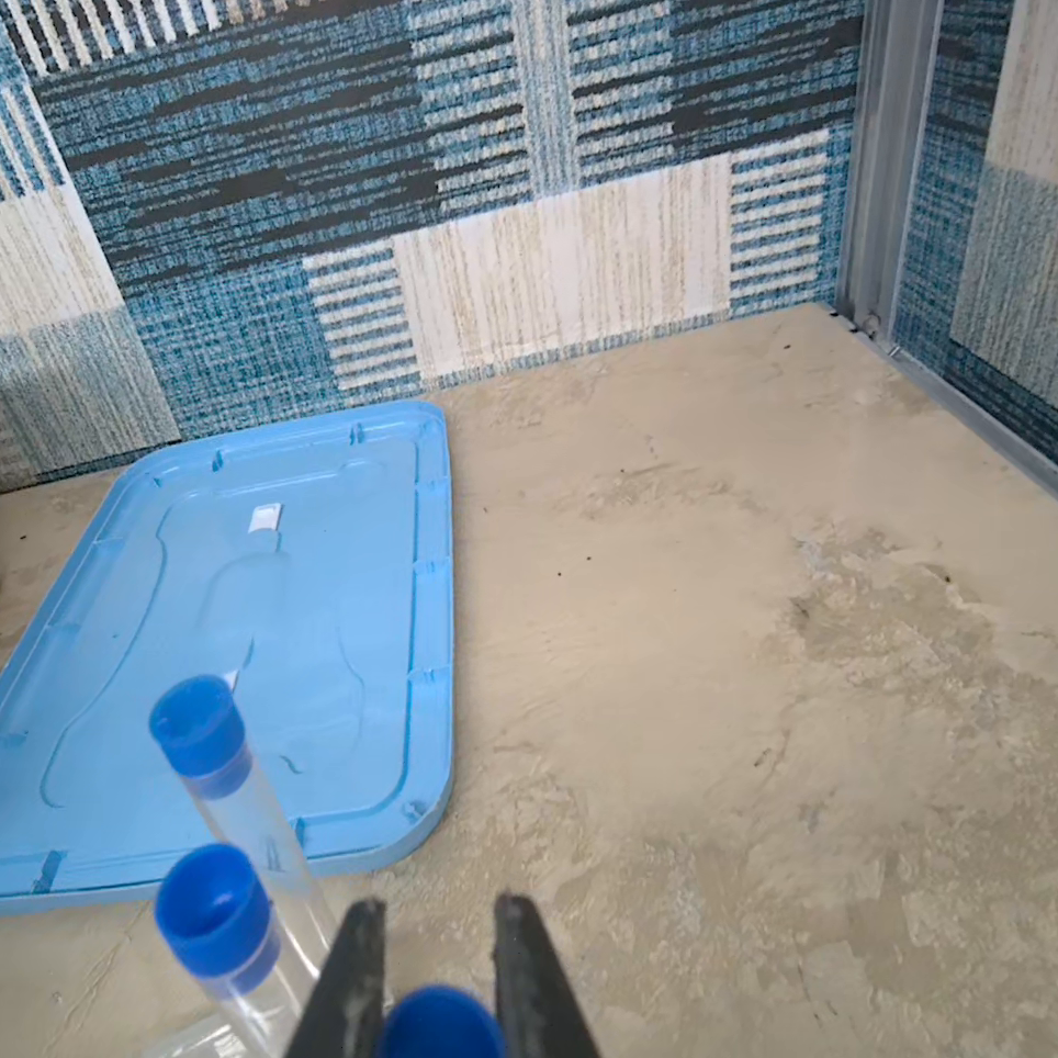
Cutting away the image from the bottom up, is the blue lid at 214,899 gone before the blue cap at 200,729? yes
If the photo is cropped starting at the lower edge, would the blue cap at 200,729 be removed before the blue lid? no
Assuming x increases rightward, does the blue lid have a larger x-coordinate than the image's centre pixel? no
